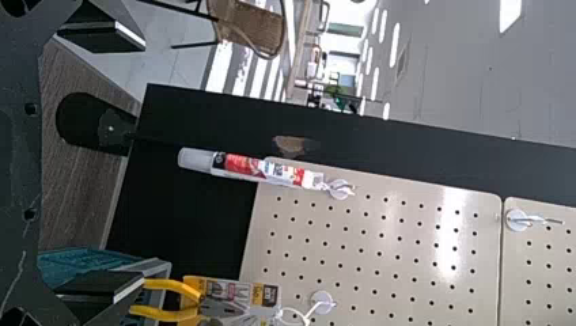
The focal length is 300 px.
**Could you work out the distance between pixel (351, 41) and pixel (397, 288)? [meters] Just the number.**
3.800

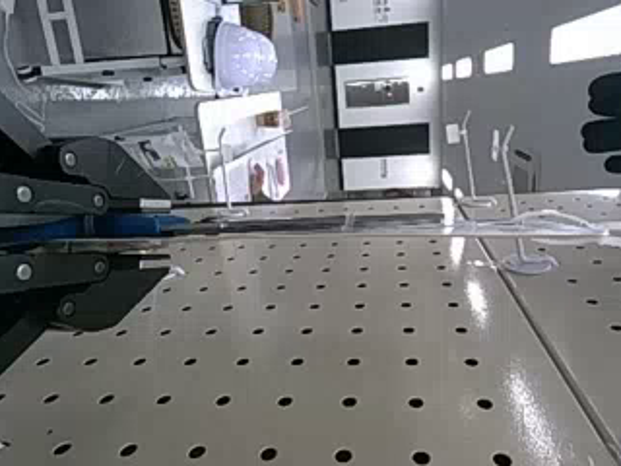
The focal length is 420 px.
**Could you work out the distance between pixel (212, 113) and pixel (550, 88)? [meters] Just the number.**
2.404

